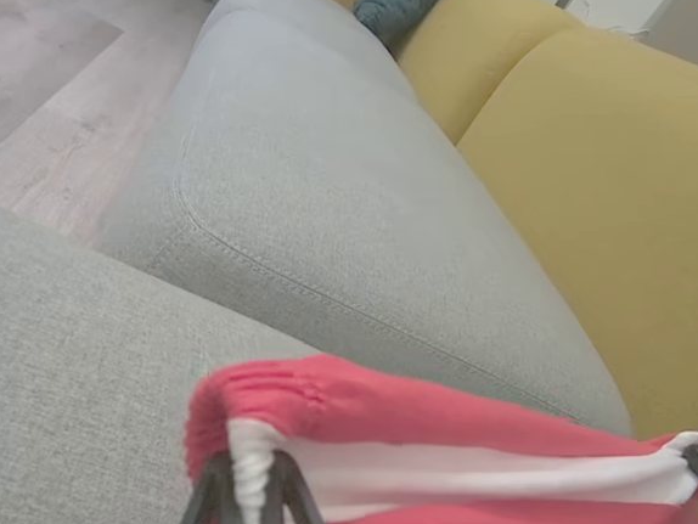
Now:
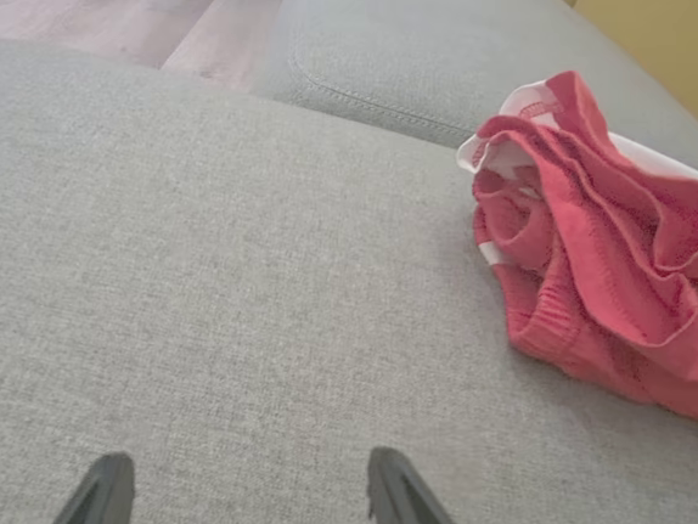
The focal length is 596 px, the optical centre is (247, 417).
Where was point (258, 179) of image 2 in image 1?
[78, 515]
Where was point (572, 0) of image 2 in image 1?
[456, 139]
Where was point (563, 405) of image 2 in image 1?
out of view
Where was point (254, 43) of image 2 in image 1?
[147, 101]
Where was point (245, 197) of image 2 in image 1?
out of view
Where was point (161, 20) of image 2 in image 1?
[49, 53]
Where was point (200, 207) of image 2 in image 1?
out of view
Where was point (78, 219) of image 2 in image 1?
out of view
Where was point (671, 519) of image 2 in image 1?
out of view
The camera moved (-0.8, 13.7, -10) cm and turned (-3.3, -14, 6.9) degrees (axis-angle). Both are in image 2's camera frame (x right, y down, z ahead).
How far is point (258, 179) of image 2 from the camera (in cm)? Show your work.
In image 1: (78, 515)
Lens distortion: small
With the camera's turn undone = (78, 515) rotated by (3.3, 14, -6.9) degrees = (239, 487)
Parallax in y = 487 - 179 = 308 px
Pixels from centre = 487 - 417 = 70 px
Depth = (focal length · move down - pixels from centre · move ahead) / parallax = (596 · 13.7 - 70 · (-10)) / 308 = (8165.2 - (-700)) / 308 = 8865.2 / 308 = 28.8 cm
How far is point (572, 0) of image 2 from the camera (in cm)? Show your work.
In image 1: (456, 139)
Lens distortion: too large to triangulate
Depth by eye ≈ 131.4 cm
